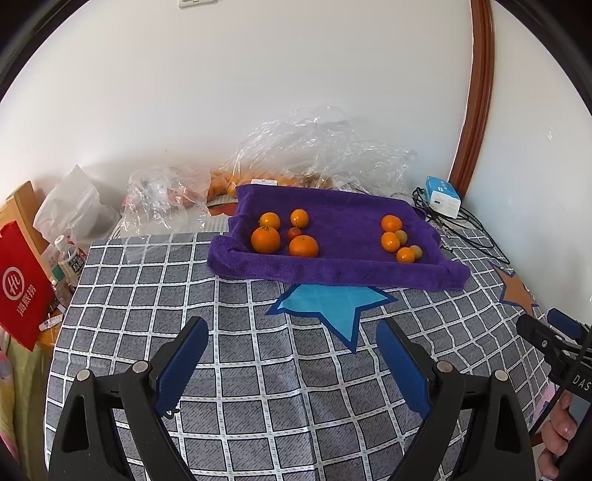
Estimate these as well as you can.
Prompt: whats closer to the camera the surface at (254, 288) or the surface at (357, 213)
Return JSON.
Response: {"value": "surface at (254, 288)"}

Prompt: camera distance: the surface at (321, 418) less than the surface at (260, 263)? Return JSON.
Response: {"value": true}

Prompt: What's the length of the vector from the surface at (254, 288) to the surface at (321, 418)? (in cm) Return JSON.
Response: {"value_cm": 17.7}

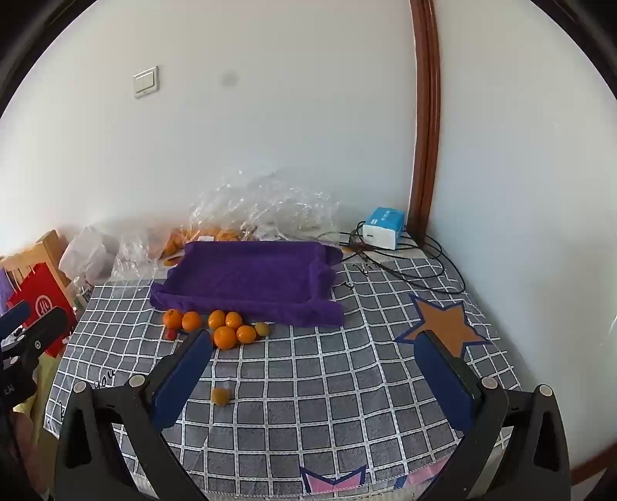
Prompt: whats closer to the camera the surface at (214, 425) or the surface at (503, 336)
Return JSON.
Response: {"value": "surface at (214, 425)"}

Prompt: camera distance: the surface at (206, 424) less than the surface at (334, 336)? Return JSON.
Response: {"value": true}

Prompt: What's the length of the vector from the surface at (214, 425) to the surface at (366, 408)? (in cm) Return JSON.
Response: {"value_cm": 20.8}

